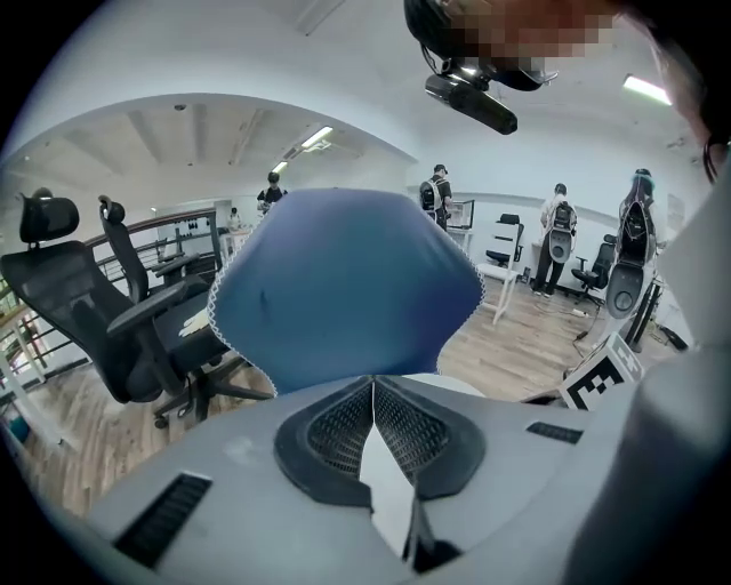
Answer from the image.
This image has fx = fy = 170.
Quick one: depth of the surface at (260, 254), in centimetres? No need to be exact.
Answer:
23 centimetres.
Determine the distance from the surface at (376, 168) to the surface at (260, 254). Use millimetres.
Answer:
4528 millimetres.
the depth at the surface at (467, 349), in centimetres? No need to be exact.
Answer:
102 centimetres.
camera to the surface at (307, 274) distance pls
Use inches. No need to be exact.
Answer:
10 inches.
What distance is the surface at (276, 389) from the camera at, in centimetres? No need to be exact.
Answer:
30 centimetres.
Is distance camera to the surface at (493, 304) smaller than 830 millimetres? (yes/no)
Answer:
No.
